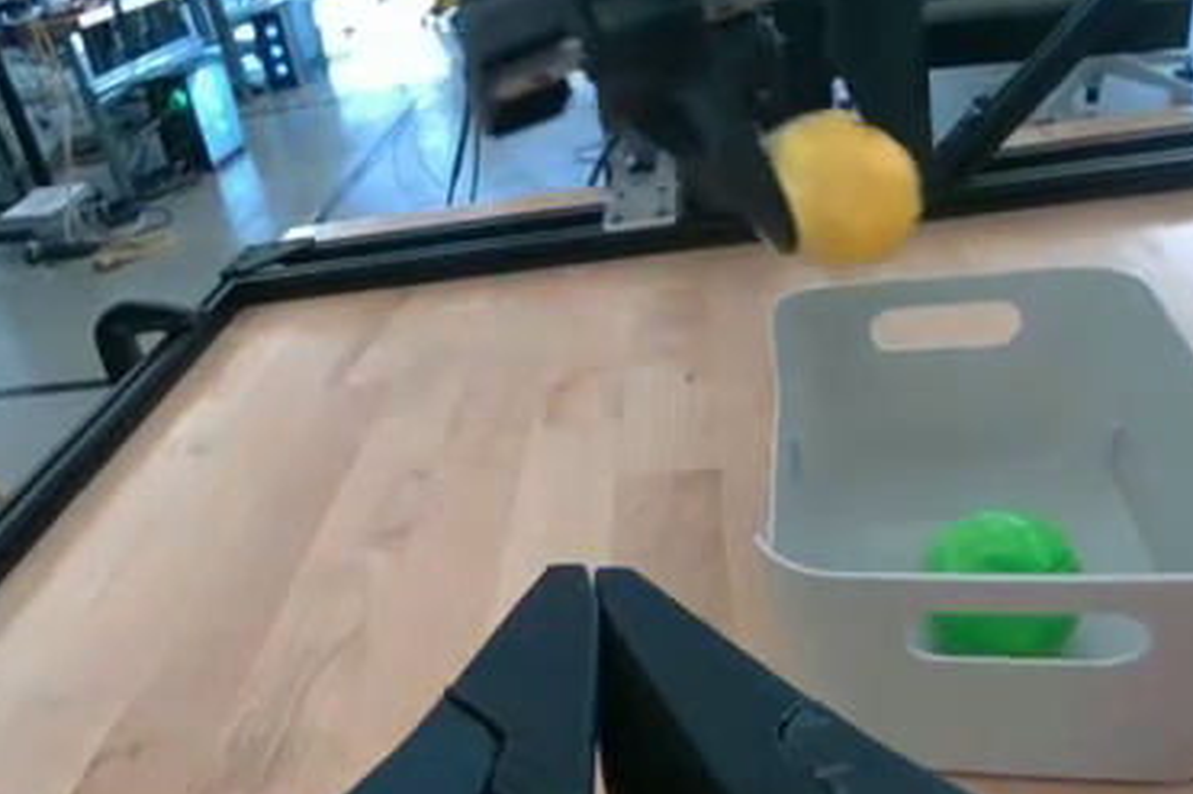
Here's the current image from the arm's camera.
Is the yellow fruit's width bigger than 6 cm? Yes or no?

no

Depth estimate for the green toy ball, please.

approximately 32.1 cm

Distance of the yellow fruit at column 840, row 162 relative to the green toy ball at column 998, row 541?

approximately 12.8 cm

